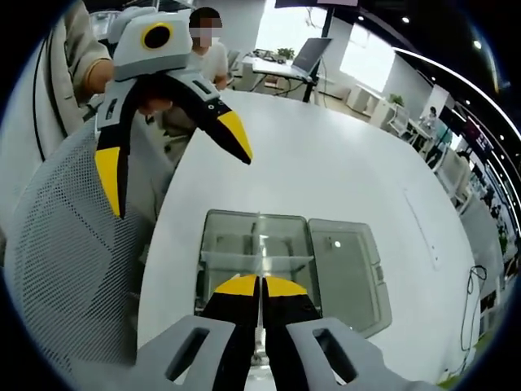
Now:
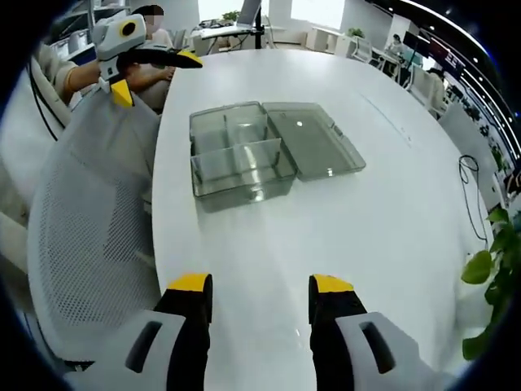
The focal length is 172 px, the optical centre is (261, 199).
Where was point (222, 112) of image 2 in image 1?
[253, 218]
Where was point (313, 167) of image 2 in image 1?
hidden
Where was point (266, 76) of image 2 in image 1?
[313, 149]
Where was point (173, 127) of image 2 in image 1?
[186, 198]
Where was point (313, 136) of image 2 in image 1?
[352, 281]
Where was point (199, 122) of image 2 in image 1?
[220, 221]
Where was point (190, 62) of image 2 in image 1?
[226, 138]
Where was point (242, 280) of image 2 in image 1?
out of view
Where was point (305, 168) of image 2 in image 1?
hidden
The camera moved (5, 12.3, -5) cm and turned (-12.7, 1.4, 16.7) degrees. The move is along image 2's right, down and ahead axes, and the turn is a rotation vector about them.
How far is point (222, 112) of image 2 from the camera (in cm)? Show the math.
In image 1: (253, 218)
Lens distortion: too large to triangulate
Depth by eye: about 24.9 cm
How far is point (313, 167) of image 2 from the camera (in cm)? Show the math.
In image 1: hidden, so can't triangulate
Depth by eye: about 20.6 cm
